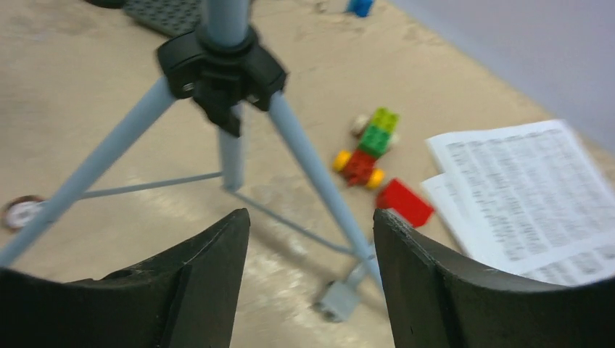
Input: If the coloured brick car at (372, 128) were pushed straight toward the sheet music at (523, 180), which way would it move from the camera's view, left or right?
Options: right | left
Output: right
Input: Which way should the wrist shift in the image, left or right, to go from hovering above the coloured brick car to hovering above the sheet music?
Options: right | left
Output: right
